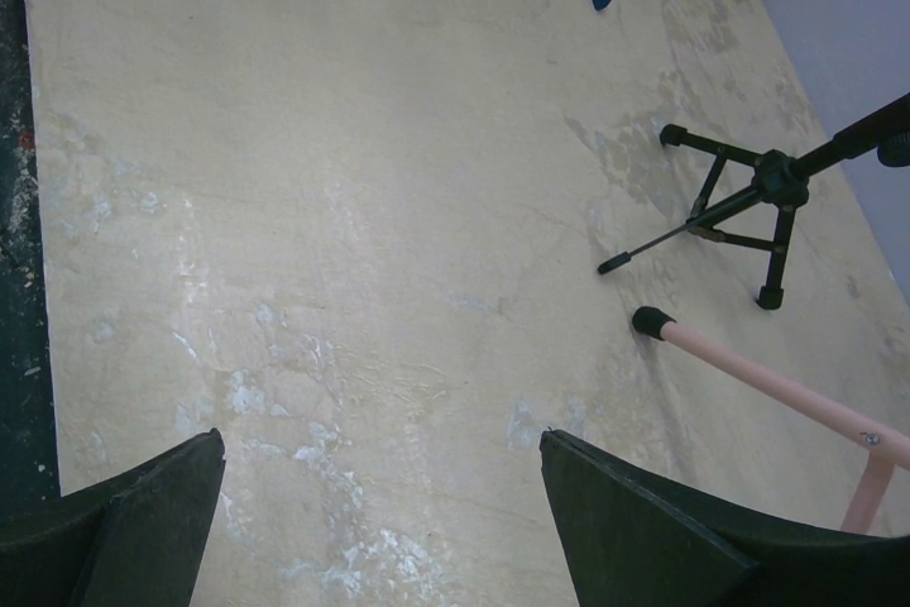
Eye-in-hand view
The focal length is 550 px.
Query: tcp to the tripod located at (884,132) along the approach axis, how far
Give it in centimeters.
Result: about 20.2 cm
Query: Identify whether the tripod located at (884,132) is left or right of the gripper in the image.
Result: right
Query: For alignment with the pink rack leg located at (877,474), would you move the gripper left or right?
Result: right
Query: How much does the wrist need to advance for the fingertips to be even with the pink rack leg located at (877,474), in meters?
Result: about 0.052 m
